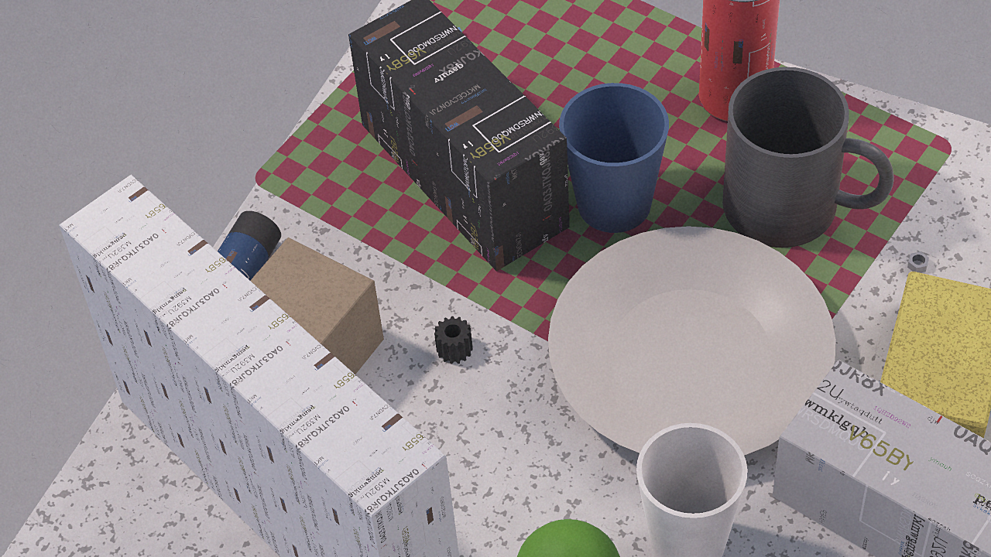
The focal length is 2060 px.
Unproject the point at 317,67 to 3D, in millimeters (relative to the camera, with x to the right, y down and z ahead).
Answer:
(-244, -290, 2832)

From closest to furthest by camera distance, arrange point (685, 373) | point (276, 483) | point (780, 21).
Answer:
point (276, 483), point (685, 373), point (780, 21)

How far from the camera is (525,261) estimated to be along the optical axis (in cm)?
144.6

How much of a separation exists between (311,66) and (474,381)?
1.508m

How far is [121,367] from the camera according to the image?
133.3cm

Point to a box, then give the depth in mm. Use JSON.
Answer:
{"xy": [252, 393], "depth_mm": 1156}

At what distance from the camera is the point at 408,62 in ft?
4.689

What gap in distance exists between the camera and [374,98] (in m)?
1.473

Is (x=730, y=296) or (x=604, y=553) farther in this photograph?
(x=730, y=296)

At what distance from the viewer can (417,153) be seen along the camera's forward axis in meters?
1.454

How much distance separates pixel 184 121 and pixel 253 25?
191 millimetres

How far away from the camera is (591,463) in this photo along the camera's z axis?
134.6 cm

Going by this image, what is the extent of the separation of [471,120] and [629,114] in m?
0.118

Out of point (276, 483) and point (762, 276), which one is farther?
point (762, 276)

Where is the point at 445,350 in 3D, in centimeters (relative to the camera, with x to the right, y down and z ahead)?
(-3.4, 4.9, 139.0)

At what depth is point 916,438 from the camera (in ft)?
4.135

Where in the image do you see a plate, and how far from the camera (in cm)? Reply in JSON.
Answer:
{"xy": [690, 337], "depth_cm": 139.6}

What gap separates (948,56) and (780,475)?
5.278 ft

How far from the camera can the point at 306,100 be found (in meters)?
2.797
